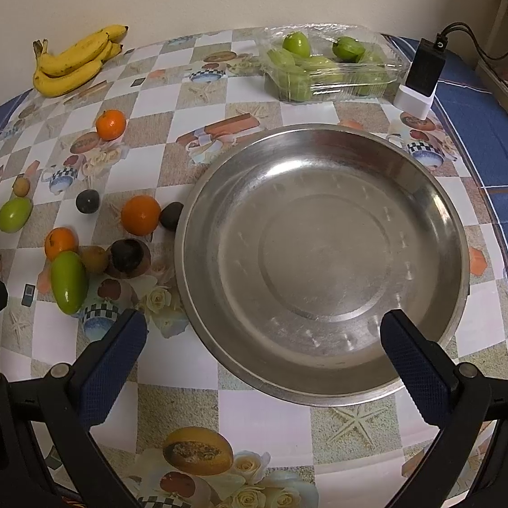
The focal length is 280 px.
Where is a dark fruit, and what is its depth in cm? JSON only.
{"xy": [171, 216], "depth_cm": 22.6}
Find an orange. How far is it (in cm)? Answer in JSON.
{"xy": [141, 214], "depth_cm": 21.7}
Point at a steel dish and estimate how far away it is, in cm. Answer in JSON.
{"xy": [321, 256], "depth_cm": 22.4}
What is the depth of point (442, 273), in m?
0.196
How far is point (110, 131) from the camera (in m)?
0.286
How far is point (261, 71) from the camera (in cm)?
34.7
